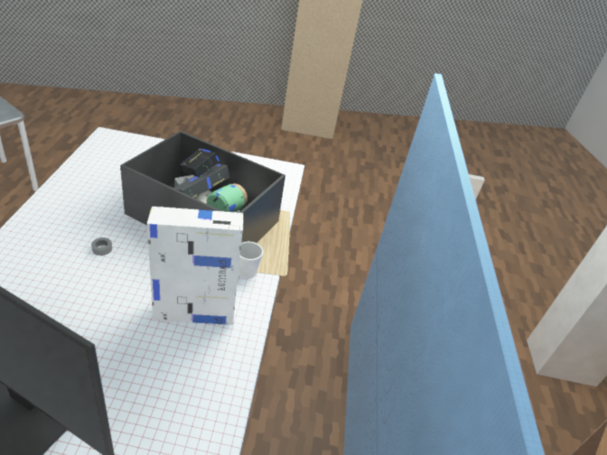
1. Identify the one closer to the camera: the spot at (257, 176) or the box near (193, 264). Answer in a sentence.
When the spot at (257, 176) and the box near (193, 264) are compared by distance to the camera, the closer is the box near (193, 264).
2. How far back from the lens is the jar near (228, 199)? Answer in a sentence.
In camera coordinates, the jar near (228, 199) has a depth of 1.30 m.
3. Which one is less deep in the scene, the spot at (194, 192) or the monitor near (0, 350)? Answer in a sentence.
Of the spot at (194, 192) and the monitor near (0, 350), the shallower in depth is the monitor near (0, 350).
4. Is it the spot at (324, 454) or the spot at (166, 161) that's closer to the camera? Answer in a sentence.
Between the spot at (324, 454) and the spot at (166, 161), the one closer to the camera is the spot at (166, 161).
